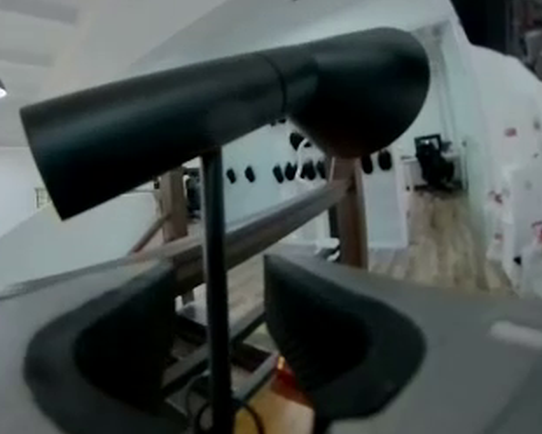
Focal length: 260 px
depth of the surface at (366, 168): 3.21 m
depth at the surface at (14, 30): 2.15 m
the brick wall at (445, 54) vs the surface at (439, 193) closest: not in frame
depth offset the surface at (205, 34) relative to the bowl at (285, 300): bowl not found
